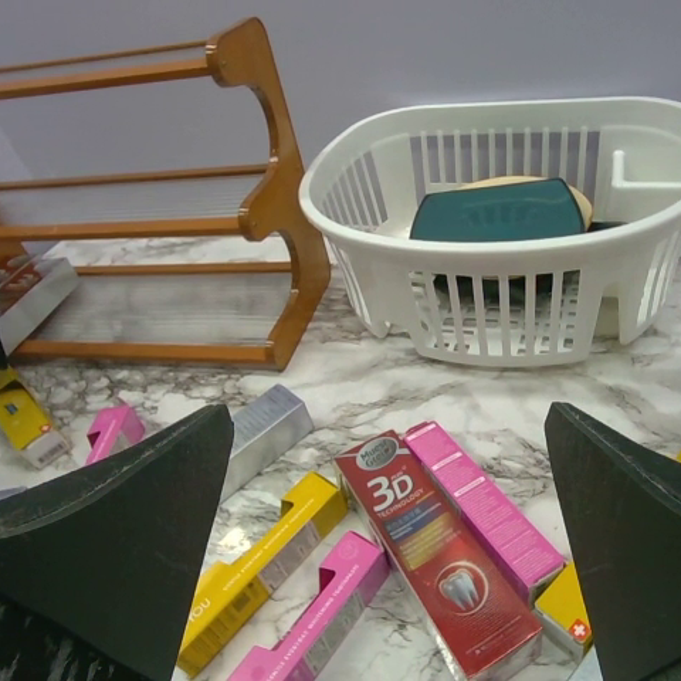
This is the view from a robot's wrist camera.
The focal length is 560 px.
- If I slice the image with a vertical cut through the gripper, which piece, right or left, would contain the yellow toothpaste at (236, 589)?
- left
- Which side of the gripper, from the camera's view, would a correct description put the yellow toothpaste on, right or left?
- left
